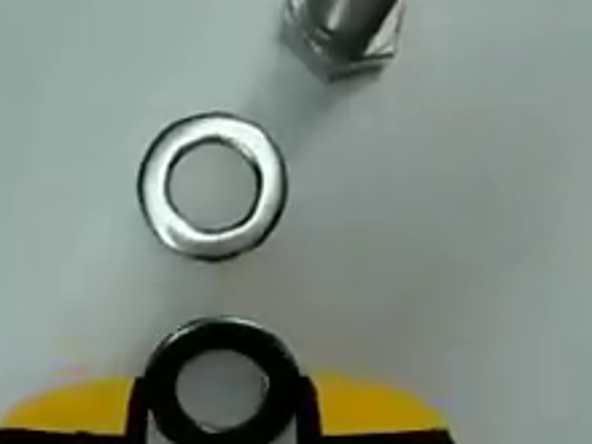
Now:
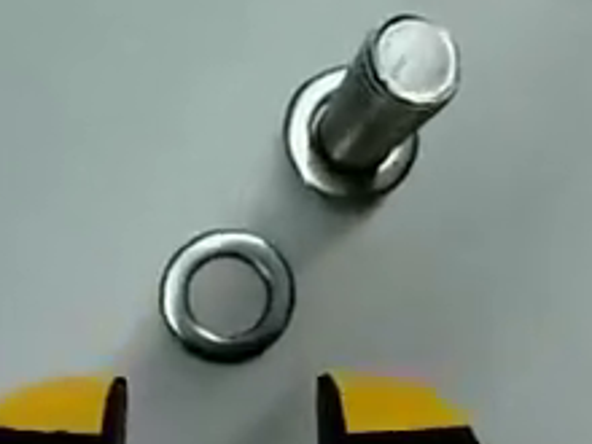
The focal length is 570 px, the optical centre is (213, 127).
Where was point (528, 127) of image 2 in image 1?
[532, 18]
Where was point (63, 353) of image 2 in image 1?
[33, 254]
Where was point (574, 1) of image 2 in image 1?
out of view
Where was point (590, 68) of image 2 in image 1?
out of view
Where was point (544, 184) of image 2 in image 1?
[552, 76]
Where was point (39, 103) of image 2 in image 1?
out of view
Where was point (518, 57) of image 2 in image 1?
out of view
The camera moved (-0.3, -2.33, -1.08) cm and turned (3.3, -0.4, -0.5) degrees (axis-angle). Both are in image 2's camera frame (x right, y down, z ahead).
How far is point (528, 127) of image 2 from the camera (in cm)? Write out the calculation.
In image 1: (532, 18)
Lens distortion: too large to triangulate
Depth ≈ 16.0 cm
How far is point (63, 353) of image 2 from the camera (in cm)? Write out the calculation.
In image 1: (33, 254)
Lens distortion: too large to triangulate
Depth ≈ 14.6 cm
